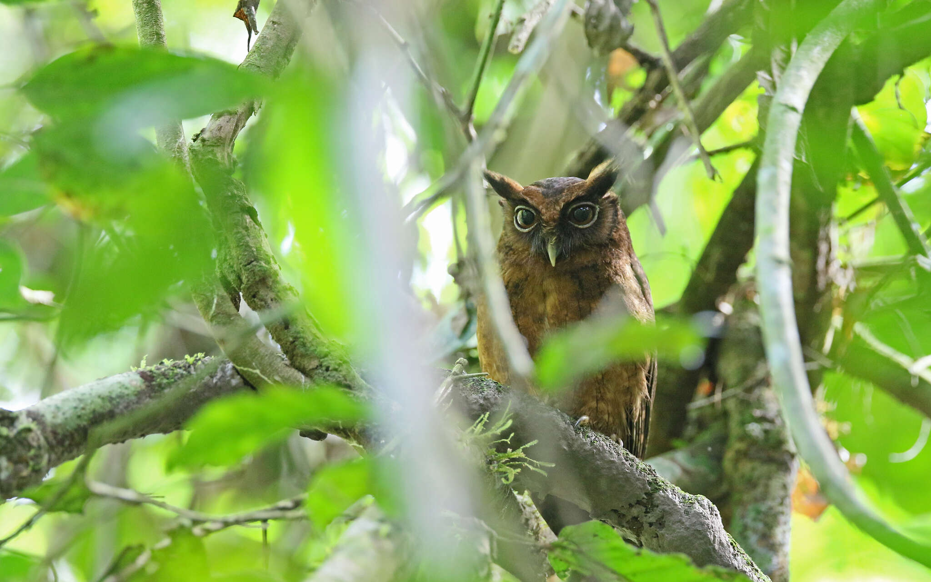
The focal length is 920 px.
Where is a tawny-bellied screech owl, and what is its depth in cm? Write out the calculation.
Position in the image: (573, 288)
Endpoints: (539, 181), (637, 455)
Span in the image = sqrt((637 - 539)**2 + (455 - 181)**2) = 291 px
True span ~ 18.5 cm
Depth = focal length * true span / span in the image = 920 * 18.5 / 291 = 58.5 cm
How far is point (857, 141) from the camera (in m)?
0.55
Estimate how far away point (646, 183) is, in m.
0.67
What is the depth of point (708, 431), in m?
0.70
